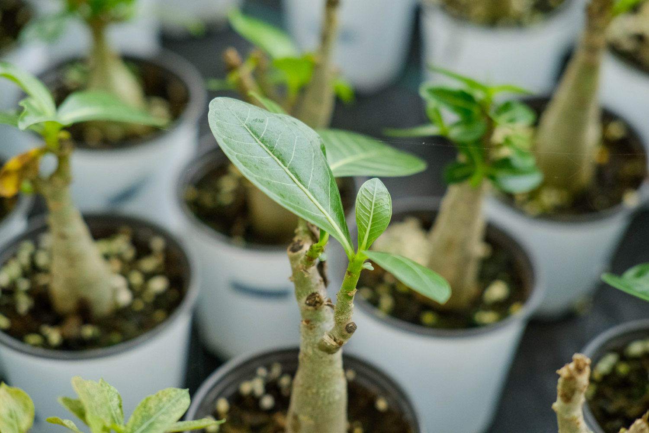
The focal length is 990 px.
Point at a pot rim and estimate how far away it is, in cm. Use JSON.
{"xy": [464, 331], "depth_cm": 51.1}
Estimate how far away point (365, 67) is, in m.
0.793
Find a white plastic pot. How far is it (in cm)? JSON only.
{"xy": [143, 158], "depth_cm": 62.3}
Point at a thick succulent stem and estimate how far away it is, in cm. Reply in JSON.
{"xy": [74, 252], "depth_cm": 50.1}
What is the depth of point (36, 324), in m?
0.528
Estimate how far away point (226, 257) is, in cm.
57.0
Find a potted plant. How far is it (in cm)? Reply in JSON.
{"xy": [250, 211], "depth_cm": 61.0}
